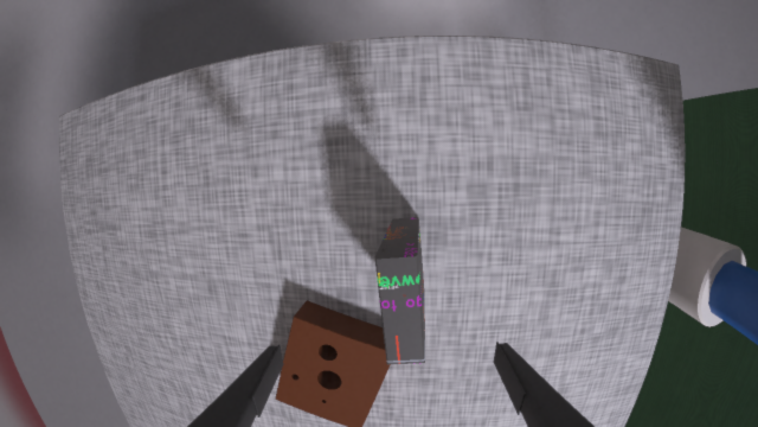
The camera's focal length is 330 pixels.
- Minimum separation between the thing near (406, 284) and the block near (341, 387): 4 cm
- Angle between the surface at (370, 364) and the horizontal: 0°
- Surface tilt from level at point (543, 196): 0°
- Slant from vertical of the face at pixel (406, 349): 90°
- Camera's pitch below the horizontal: 78°
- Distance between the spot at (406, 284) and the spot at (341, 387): 15 cm
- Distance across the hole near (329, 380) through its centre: 2 cm
